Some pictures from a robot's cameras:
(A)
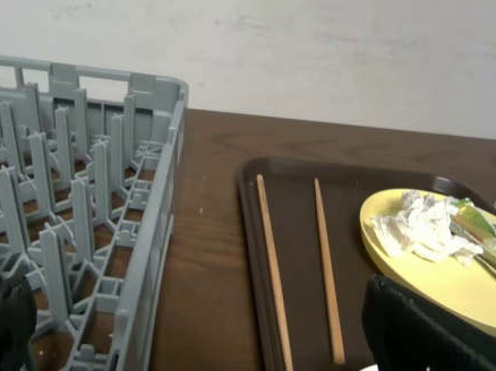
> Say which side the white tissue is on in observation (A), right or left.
right
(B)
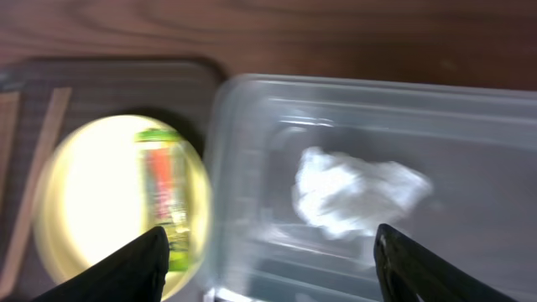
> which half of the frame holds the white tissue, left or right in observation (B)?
right
